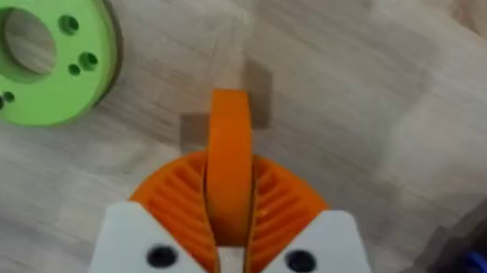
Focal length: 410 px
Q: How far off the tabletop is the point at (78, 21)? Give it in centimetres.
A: Roughly 2.1 cm
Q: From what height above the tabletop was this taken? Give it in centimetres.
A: Roughly 23.1 cm
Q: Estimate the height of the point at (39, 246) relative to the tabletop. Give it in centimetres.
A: Roughly 0.0 cm
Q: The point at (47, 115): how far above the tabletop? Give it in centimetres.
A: Roughly 2.1 cm
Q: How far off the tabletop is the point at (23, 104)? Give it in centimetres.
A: Roughly 2.1 cm
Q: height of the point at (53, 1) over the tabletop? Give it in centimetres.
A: Roughly 2.1 cm
